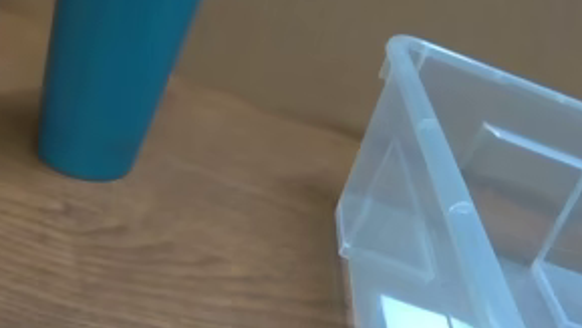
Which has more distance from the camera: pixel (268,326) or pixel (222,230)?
pixel (222,230)
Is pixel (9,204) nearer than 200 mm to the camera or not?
no
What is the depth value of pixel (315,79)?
611 mm
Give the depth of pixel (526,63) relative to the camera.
601 mm
